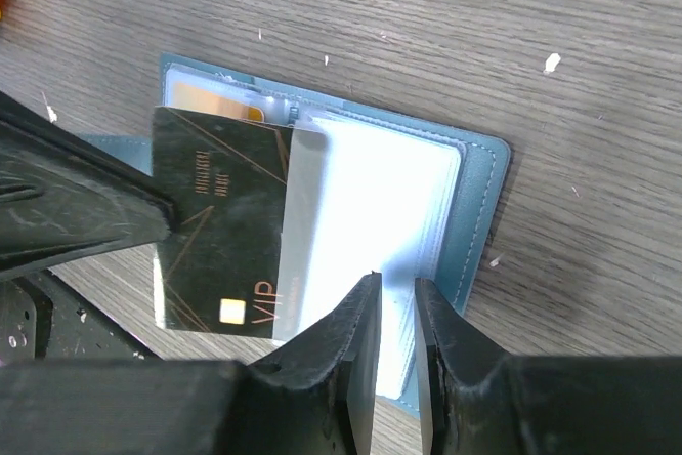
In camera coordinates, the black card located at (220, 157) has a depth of 144 millimeters.
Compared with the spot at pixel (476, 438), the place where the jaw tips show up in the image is higher.
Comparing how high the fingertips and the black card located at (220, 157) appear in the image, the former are lower.
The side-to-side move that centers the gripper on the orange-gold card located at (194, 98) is 84 millimeters left.
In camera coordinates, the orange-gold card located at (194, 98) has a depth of 182 millimeters.
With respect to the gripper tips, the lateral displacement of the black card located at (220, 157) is 56 millimeters left.
